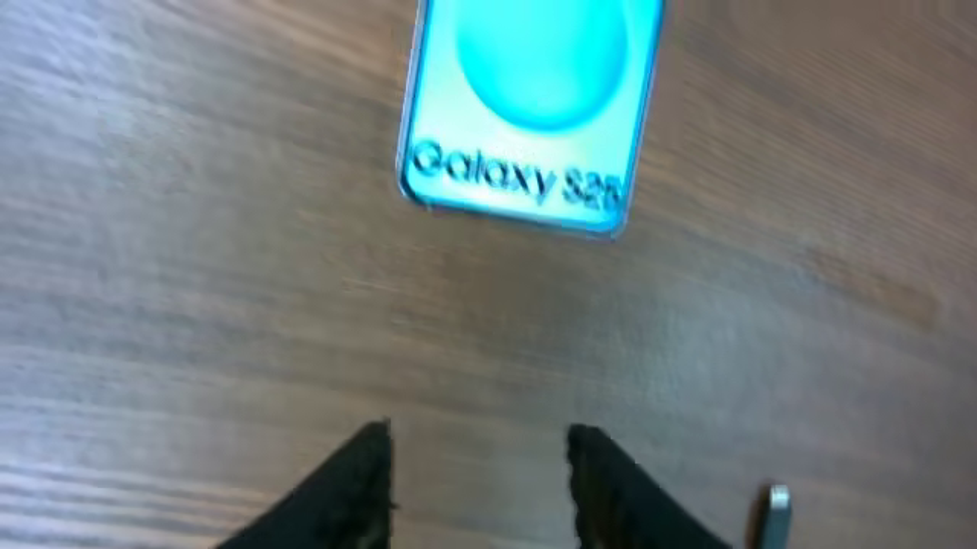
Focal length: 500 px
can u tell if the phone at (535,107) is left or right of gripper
Pretty sure it's right.
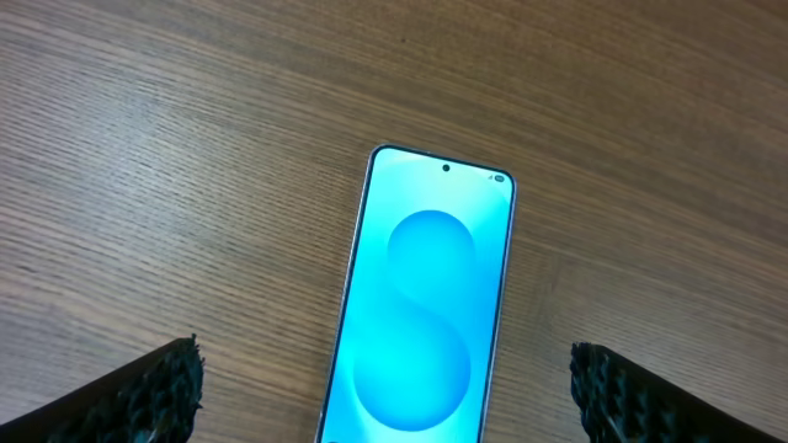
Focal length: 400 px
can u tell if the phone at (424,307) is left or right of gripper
Pretty sure it's right.
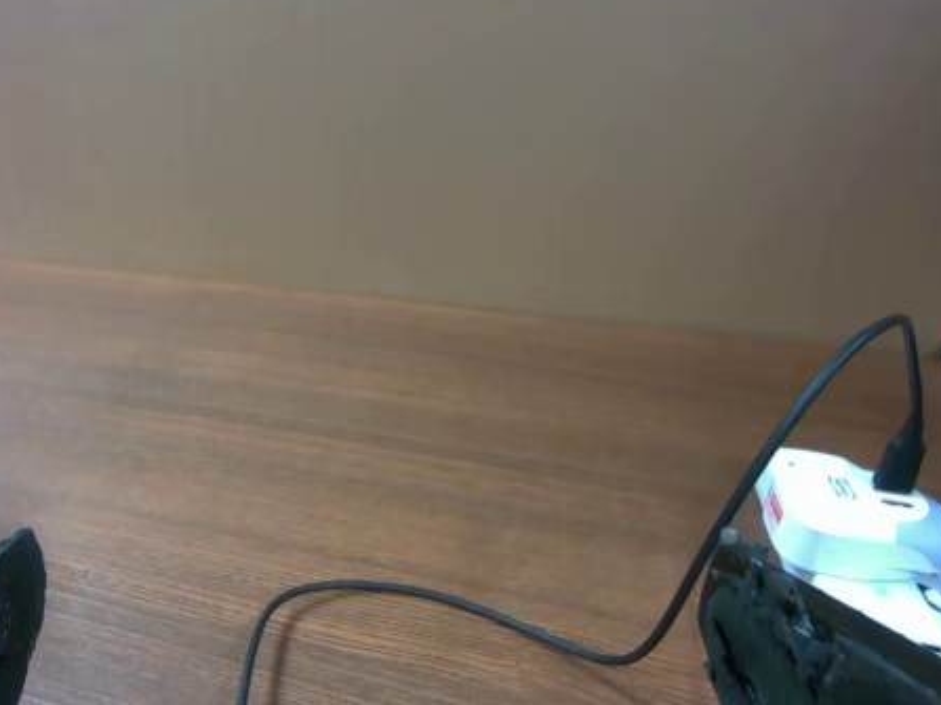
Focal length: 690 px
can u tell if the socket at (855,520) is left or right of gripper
Pretty sure it's right.
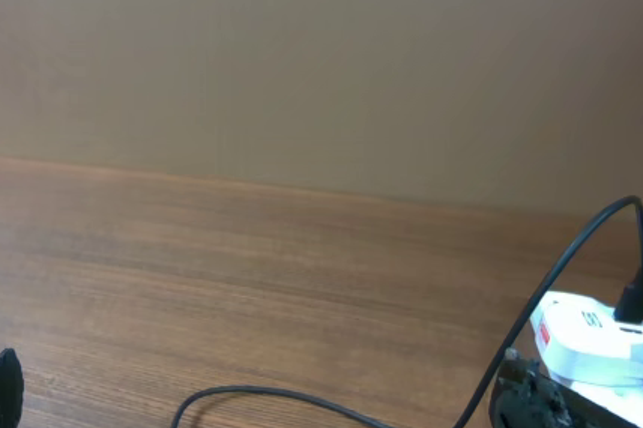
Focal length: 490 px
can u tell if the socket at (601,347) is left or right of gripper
Pretty sure it's right.
